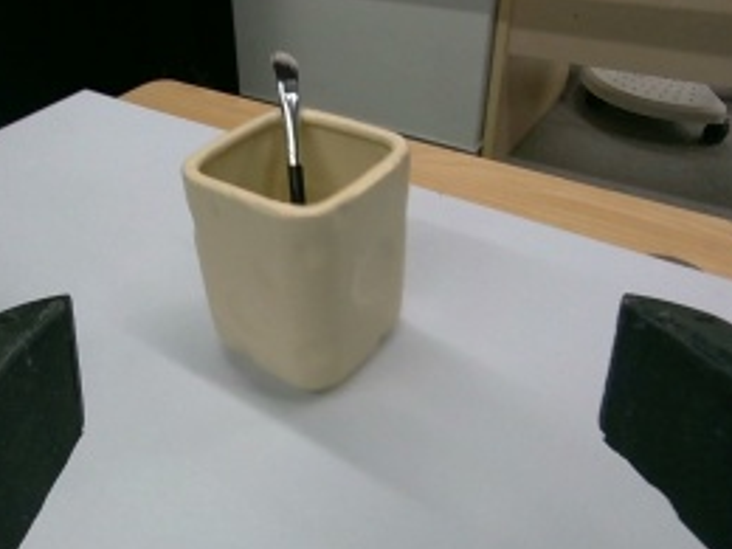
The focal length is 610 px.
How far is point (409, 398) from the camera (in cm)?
29.2
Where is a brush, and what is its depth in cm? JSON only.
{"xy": [291, 116], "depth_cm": 29.0}
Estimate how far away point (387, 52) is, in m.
1.52
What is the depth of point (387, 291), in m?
0.29
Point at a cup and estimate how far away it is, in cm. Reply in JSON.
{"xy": [299, 249], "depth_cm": 23.5}
